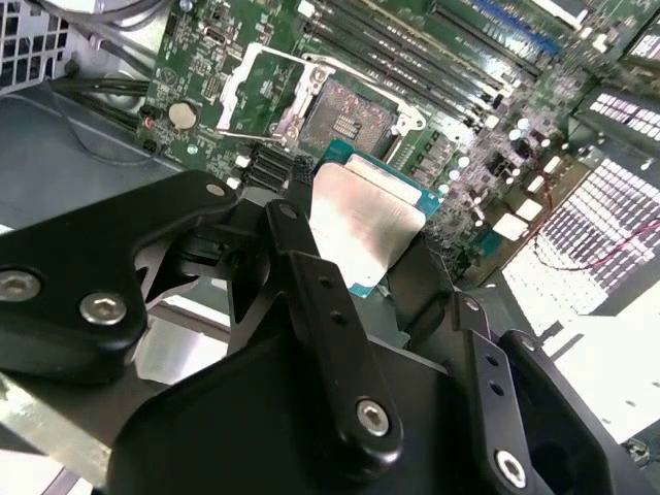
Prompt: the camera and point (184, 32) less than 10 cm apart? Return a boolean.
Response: false

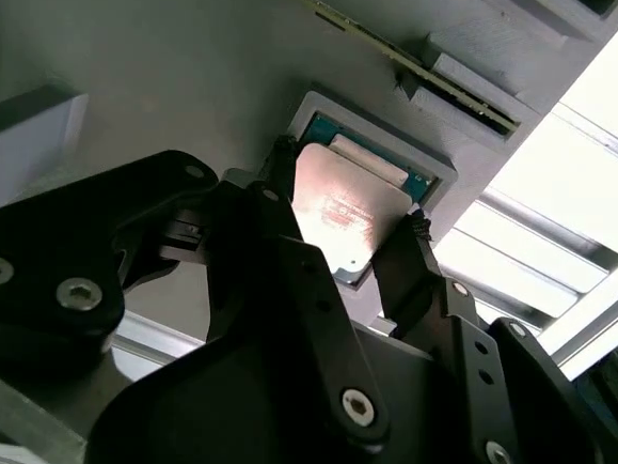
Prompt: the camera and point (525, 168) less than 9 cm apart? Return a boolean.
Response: false

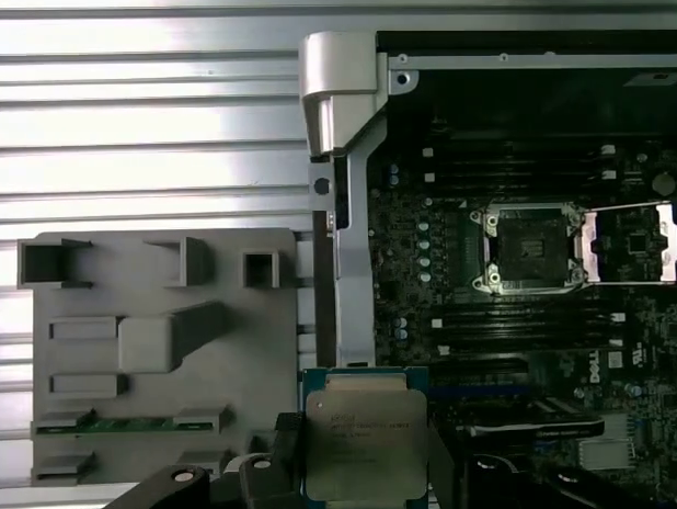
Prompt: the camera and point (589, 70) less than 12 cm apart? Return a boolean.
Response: false

